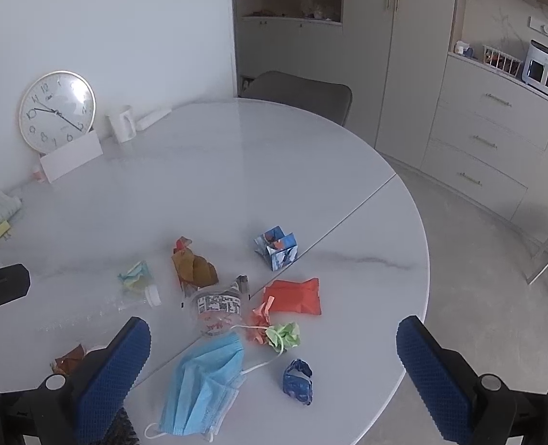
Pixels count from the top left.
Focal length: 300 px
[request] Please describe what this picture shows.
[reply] A pale table in a room with light-coloured cabinets holds assorted crumpled wrappers and other litter, with two dark gripper fingers visible at the lower edge of the view.
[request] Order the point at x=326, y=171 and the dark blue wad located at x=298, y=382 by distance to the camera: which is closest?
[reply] The dark blue wad located at x=298, y=382.
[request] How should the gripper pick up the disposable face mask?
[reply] Pinch the fabric gently, avoiding snagging the loops.
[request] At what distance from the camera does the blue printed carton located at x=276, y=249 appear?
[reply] About 44.8 cm.
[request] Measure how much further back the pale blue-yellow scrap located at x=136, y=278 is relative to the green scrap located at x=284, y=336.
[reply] About 6.2 cm.
